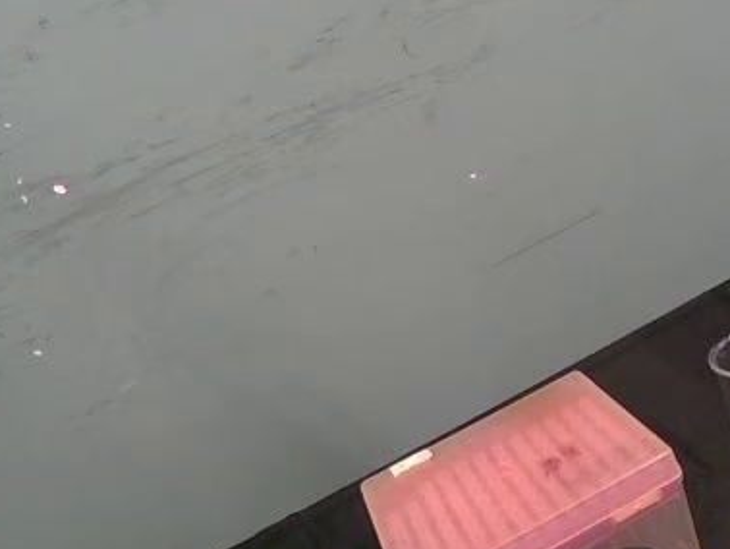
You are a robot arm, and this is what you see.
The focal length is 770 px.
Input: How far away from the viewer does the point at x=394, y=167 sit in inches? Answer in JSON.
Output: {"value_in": 26}
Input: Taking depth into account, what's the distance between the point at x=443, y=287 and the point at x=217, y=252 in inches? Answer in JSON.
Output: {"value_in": 8}
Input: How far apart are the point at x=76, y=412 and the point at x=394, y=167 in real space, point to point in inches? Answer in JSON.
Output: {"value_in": 13}
